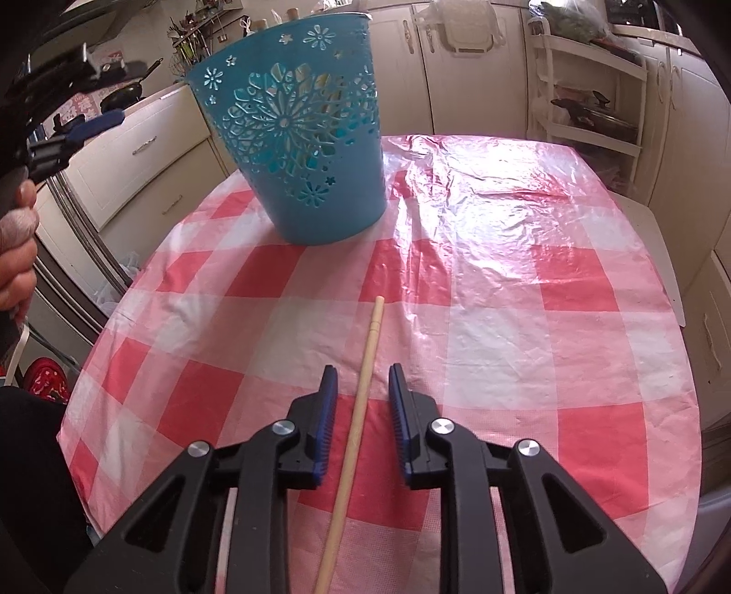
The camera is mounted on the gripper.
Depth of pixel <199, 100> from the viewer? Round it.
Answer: Approx. 12 centimeters.
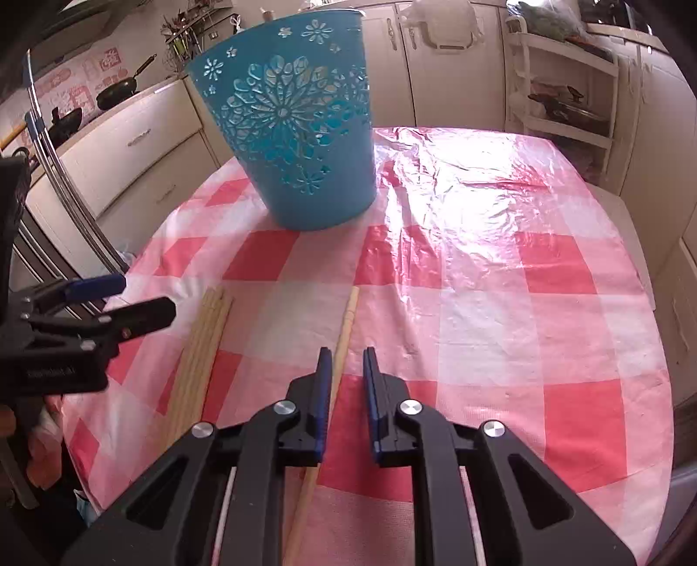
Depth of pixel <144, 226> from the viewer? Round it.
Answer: Approx. 95 centimeters.
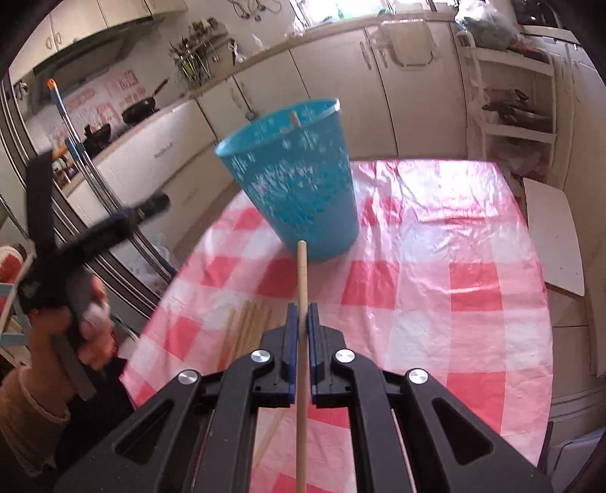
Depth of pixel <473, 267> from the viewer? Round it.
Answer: Approx. 19 centimeters.
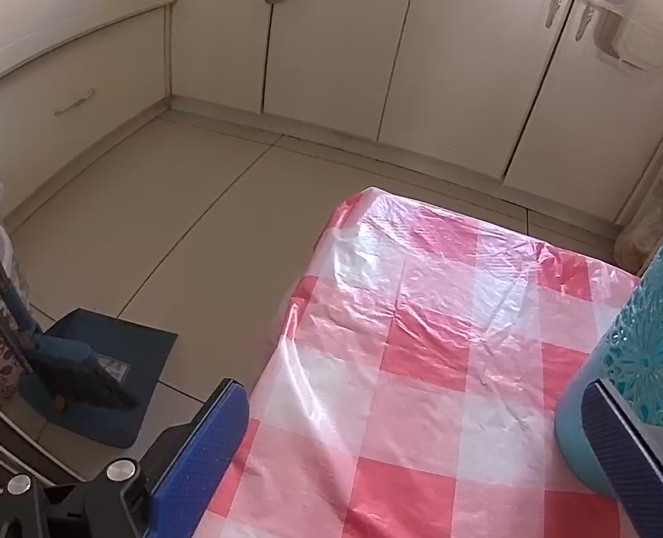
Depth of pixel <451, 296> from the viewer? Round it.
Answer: Approx. 29 centimeters.
